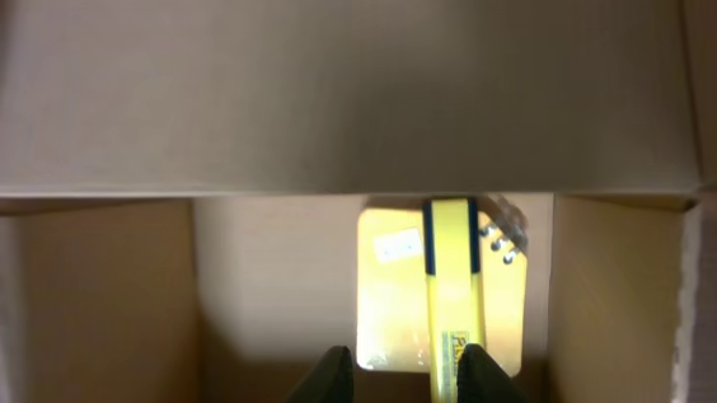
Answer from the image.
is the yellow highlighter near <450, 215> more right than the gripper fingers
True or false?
True.

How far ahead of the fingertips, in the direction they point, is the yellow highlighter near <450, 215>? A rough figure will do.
9 centimetres.

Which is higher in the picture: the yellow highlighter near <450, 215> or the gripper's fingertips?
The yellow highlighter near <450, 215>.

